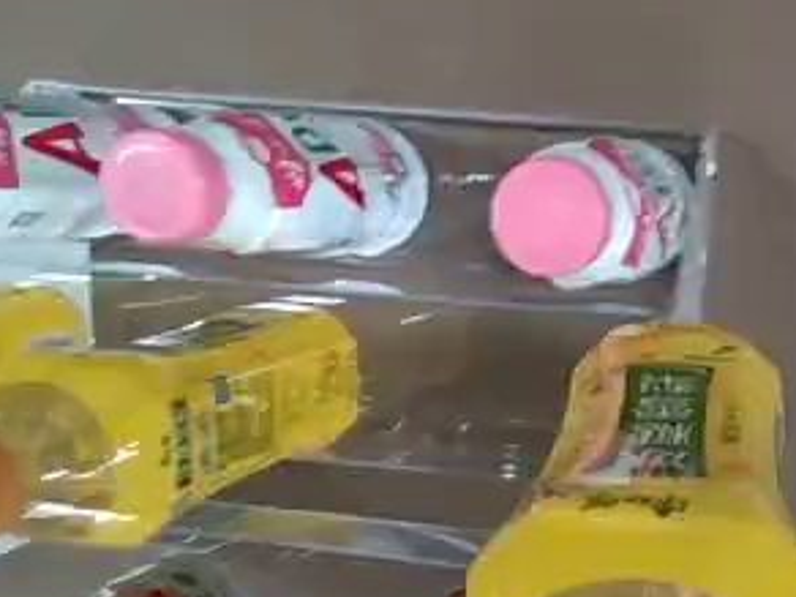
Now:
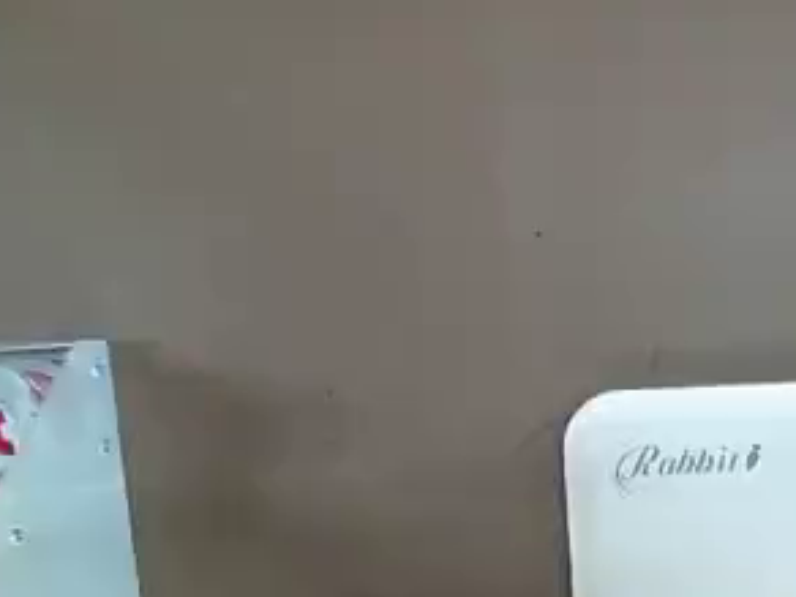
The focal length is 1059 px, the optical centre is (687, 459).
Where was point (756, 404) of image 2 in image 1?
out of view
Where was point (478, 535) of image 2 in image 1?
out of view
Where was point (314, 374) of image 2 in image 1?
out of view
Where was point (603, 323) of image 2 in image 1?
out of view
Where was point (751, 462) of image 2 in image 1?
out of view
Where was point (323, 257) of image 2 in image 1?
out of view
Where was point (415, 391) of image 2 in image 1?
out of view
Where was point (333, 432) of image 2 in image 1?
out of view
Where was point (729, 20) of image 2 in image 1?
out of view
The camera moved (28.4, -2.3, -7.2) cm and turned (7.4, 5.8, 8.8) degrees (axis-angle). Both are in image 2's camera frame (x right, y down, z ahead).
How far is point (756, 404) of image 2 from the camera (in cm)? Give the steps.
In image 1: out of view, so can't triangulate
Depth by eye ≈ 62.8 cm
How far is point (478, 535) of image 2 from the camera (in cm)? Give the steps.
In image 1: out of view, so can't triangulate
Depth by eye ≈ 63.8 cm
